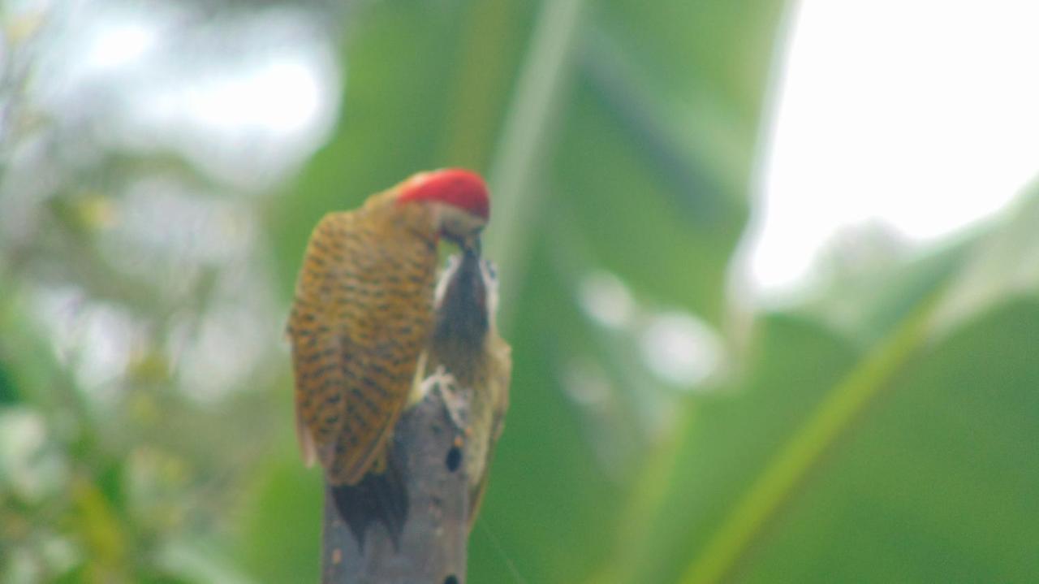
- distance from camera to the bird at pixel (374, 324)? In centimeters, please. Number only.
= 59.2
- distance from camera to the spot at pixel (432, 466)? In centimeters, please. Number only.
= 59.9
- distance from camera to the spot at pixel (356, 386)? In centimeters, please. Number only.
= 59.5
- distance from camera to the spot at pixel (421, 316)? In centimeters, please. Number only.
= 59.4
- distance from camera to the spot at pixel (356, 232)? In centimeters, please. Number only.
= 60.6
